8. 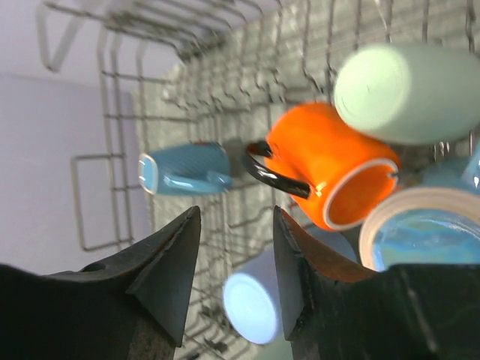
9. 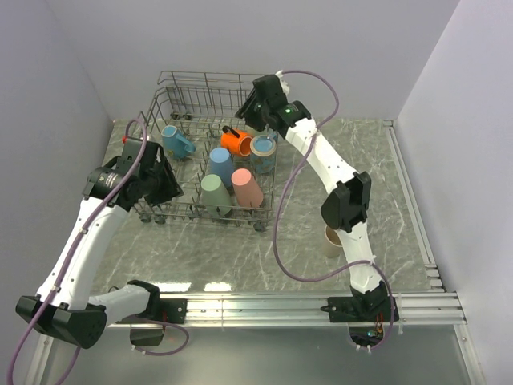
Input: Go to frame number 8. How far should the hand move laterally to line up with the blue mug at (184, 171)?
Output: left: 75mm
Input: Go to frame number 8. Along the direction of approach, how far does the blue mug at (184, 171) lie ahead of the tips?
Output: around 167mm
